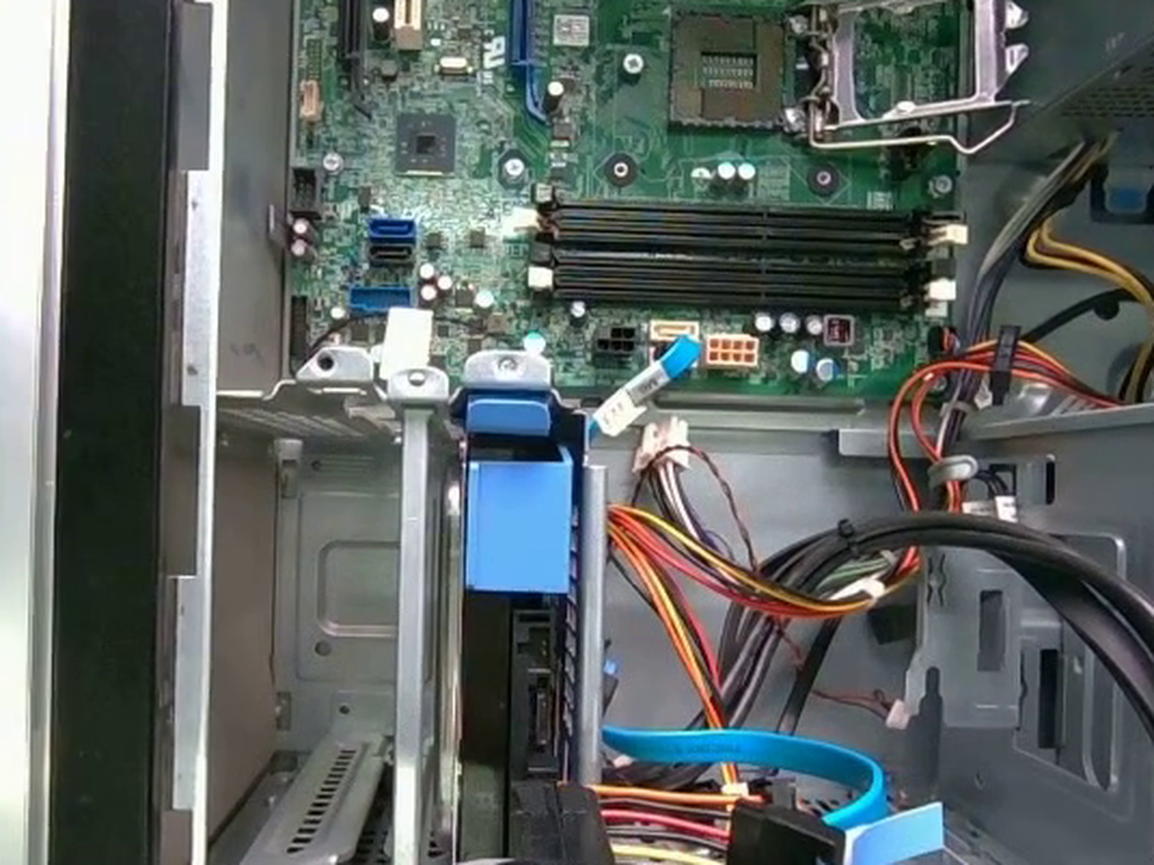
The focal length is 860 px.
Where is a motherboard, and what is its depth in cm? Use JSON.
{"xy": [548, 156], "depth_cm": 31.3}
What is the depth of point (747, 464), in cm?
32.4
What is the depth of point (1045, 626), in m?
0.320
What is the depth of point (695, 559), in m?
0.256
